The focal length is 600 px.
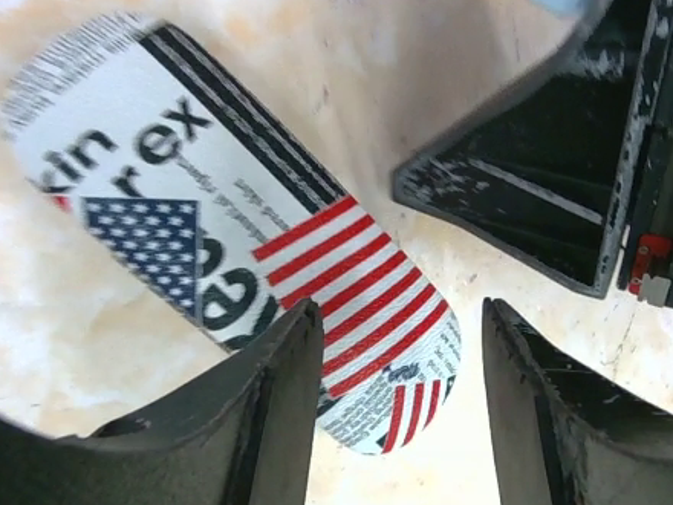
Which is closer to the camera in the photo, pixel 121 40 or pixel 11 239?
pixel 121 40

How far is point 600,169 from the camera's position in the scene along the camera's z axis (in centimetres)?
15.2

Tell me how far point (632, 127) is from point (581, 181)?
2.8 centimetres

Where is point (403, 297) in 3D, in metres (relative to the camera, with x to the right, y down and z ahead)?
(0.022, 0.014, 0.191)

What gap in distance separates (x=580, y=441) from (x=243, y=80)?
0.17 m

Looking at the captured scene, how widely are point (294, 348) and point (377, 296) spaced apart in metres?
0.07

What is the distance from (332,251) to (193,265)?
4.0cm

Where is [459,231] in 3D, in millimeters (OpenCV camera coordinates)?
(48, -8, 231)

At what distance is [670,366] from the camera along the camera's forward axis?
0.880ft

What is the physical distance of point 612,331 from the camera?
0.26m

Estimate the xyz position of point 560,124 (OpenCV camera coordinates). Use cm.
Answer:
(5.9, -3.4, 15.2)

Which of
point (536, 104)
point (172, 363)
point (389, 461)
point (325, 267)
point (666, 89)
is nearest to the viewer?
point (666, 89)

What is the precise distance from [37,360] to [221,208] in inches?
3.09

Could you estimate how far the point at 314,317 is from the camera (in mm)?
138

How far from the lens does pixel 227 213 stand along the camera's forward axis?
167mm

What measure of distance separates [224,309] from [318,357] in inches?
1.43

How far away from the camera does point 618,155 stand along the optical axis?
0.481ft

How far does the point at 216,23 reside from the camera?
199mm

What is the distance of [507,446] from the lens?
113 mm

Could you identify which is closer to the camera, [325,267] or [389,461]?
[325,267]

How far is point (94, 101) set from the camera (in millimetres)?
158

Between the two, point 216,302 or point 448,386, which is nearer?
point 216,302

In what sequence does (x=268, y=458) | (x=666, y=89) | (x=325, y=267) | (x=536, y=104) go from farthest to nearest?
1. (x=325, y=267)
2. (x=536, y=104)
3. (x=666, y=89)
4. (x=268, y=458)
